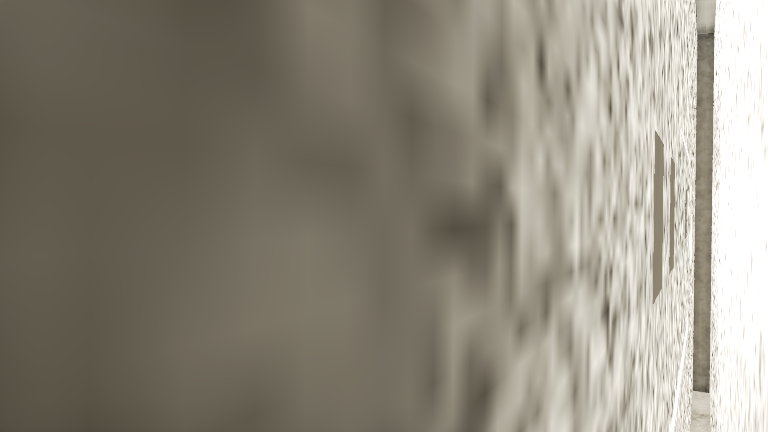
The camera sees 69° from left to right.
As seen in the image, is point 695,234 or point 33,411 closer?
point 33,411

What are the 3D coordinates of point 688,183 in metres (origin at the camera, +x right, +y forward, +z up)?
(1.409, 2.610, 0.150)

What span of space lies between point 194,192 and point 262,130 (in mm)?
18

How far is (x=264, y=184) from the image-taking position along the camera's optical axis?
0.312ft

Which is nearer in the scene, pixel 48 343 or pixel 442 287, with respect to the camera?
pixel 48 343

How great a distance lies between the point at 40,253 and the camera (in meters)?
0.063

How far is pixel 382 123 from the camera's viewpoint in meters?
0.130

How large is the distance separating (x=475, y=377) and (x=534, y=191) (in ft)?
0.313

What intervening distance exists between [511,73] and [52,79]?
178 mm

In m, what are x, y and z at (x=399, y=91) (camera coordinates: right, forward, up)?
(0.004, 0.137, 0.030)

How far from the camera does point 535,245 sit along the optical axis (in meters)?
0.249

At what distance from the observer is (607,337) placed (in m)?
0.441

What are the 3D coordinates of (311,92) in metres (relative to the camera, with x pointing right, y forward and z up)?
(-0.014, 0.106, 0.023)

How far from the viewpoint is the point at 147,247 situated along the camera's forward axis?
75 mm

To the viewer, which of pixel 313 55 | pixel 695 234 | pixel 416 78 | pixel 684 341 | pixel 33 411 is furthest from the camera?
pixel 695 234

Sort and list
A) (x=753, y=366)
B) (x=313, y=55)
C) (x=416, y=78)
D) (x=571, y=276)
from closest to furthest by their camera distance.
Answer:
1. (x=313, y=55)
2. (x=416, y=78)
3. (x=571, y=276)
4. (x=753, y=366)

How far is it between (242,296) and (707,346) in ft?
17.360

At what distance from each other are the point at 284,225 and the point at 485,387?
122mm

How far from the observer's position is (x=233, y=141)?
89 millimetres

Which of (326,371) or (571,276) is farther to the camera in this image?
(571,276)

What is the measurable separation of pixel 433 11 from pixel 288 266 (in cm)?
8.9

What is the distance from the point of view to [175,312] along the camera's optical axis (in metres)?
0.079

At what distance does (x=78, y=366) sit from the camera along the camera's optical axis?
0.221 feet
